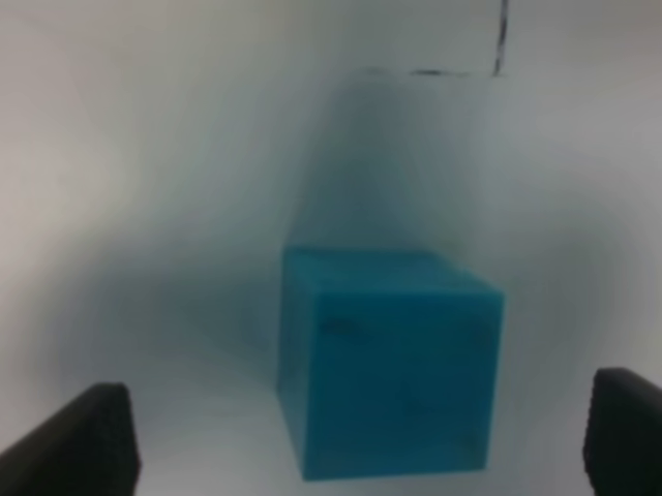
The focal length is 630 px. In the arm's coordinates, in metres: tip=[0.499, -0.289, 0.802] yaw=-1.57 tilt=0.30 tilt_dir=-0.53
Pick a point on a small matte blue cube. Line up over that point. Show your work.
Small matte blue cube: at (392, 362)
Spot straight below the gripper: (343, 400)
Offset right in the picture ≈ 0.010 m
Offset up in the picture ≈ 0.007 m
Picture right, in the arm's axes = (cos(yaw), sin(yaw)) = (cos(-1.57), sin(-1.57)) = (0.001, -1.000)
Picture up, in the arm's axes = (-sin(yaw), cos(yaw)) = (1.000, 0.001)
Move = offset right × picture right + offset up × picture up = 0.010 × (0.001, -1.000) + 0.007 × (1.000, 0.001) = (0.007, -0.010) m
New position = tip + move = (0.499, -0.289) + (0.007, -0.010) = (0.506, -0.299) m
Length of the move = √(0.007² + (-0.010)²) = 0.012 m
Lined up before moving (within 0.02 m)? 0.012 < 0.02, so yes
